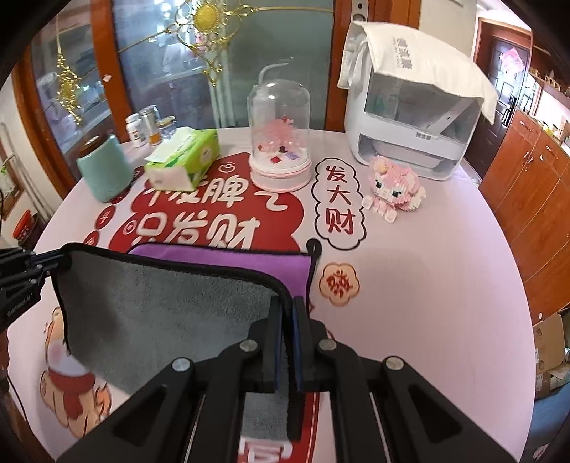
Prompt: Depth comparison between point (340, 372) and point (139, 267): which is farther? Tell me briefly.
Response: Point (139, 267), by depth.

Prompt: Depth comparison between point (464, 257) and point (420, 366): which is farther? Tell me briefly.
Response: Point (464, 257), by depth.

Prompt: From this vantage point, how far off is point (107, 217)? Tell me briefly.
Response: Close to 32.5 centimeters.

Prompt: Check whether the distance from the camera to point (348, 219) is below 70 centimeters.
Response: Yes

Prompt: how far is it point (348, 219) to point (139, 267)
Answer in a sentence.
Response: It's about 27.7 centimeters.

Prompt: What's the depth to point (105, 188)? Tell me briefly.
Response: Around 32.2 centimeters.

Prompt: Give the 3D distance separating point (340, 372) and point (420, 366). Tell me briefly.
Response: Straight line: 21.0 centimeters.

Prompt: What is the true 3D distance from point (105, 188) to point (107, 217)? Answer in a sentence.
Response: The distance is about 6.3 centimeters.

